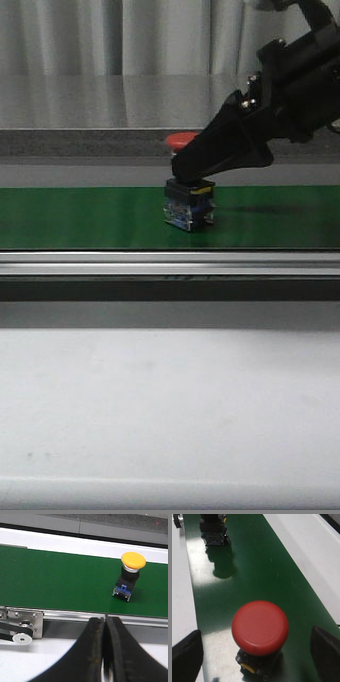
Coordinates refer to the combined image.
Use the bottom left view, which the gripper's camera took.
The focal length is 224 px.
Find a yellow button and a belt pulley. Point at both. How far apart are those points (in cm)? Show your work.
Yellow button: at (133, 560), depth ≈ 33.3 cm
Belt pulley: at (21, 638), depth ≈ 33.1 cm
Offset across the image ≈ 20.0 cm
Depth offset = 33.3 − 33.1 = 0.2 cm
Straight-line distance = √(offset across the image² + depth offset²) = √(20.0² + 0.2²) = 20.0 cm
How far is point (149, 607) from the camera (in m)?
0.372
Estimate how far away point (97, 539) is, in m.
0.650
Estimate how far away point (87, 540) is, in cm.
62.7
